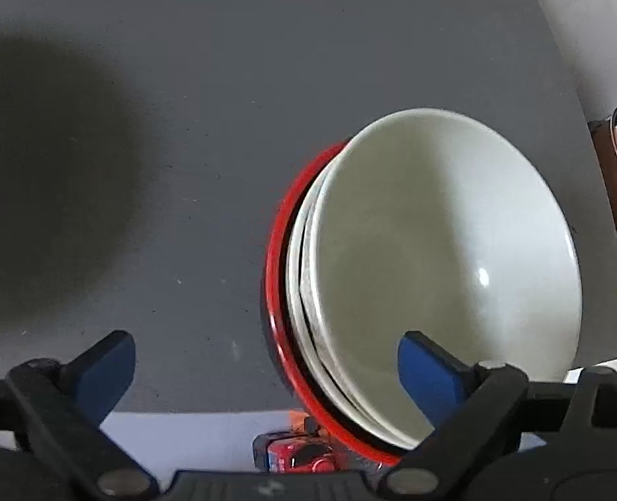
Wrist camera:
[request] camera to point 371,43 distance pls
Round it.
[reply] About 0.37m
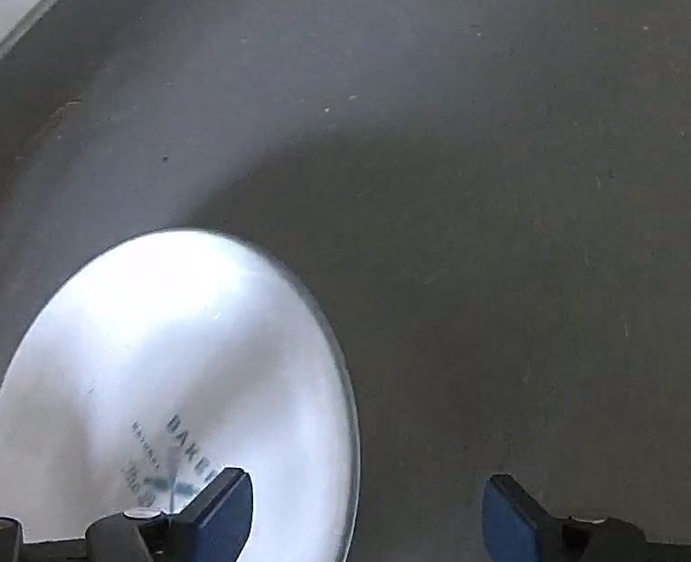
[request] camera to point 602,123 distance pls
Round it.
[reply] About 0.21m
